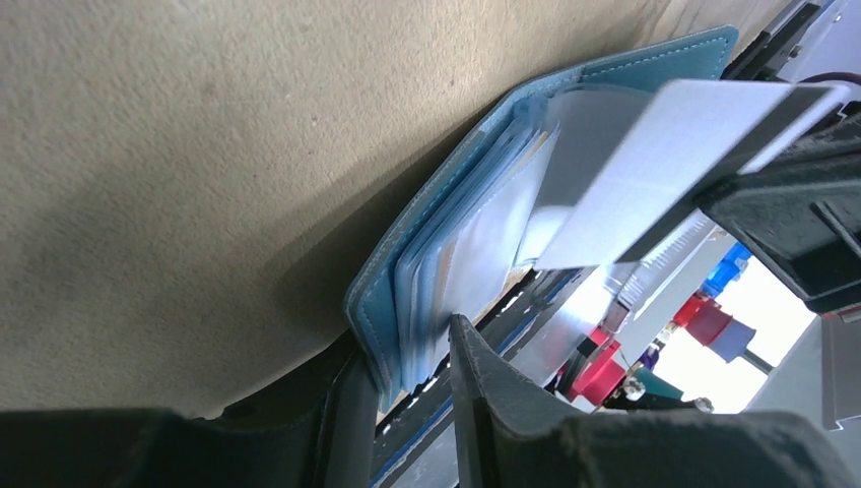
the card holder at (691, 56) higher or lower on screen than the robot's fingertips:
higher
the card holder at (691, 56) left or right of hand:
right
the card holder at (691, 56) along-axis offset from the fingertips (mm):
58
